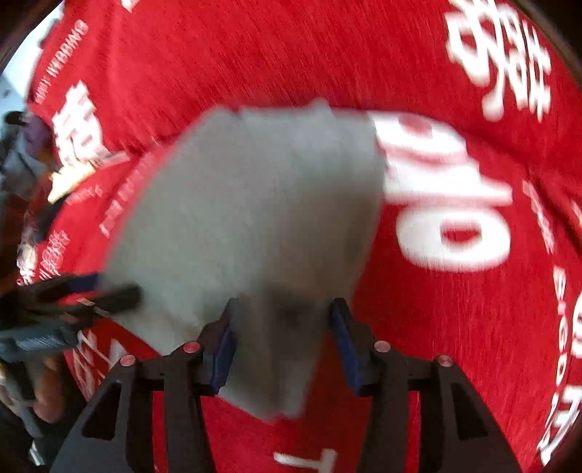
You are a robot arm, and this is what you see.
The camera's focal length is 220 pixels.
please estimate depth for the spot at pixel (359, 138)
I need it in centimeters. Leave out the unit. 19.5
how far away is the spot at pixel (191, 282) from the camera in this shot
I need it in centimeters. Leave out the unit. 16.7
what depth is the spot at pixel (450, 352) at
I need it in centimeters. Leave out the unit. 10.6
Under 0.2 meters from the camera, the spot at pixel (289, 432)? Yes.
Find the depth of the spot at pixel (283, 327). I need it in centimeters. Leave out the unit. 13.5
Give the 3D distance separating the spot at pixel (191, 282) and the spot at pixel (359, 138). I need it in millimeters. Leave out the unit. 203
